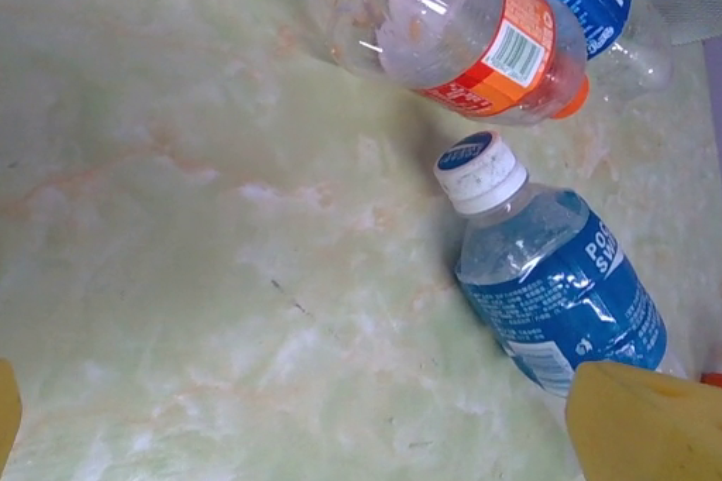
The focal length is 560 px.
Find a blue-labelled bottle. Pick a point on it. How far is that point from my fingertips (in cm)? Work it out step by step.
Where the fingertips would meet: pixel (291, 354), depth ≈ 9.5 cm
Blue-labelled bottle: pixel (546, 274), depth ≈ 20.7 cm
Ahead = object depth − fingertip depth = 20.7 − 9.5 = 11.2 cm
Right of the fingertips ≈ 9.7 cm
Down from the fingertips ≈ 0.5 cm
Distance = √(ahead² + right² + down²) = √(11.2² + 9.7² + 0.5²) = 14.8 cm
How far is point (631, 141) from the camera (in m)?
0.41
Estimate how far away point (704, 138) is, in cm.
52.7
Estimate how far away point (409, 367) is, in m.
0.22
